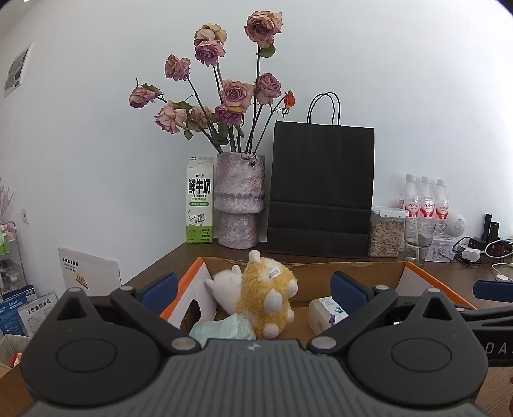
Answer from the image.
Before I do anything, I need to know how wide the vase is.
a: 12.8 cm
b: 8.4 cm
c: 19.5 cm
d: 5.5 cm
a
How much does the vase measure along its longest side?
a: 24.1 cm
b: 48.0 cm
a
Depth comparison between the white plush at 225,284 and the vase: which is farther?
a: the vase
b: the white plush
a
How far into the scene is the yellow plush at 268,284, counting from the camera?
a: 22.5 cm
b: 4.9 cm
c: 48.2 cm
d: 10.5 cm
a
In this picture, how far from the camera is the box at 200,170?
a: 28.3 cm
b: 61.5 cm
b
